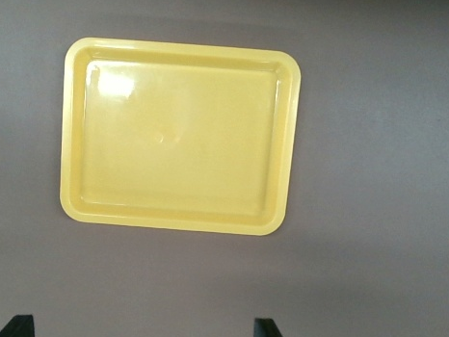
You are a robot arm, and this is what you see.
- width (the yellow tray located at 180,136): 33.9 cm.
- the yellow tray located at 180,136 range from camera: 56.4 cm.
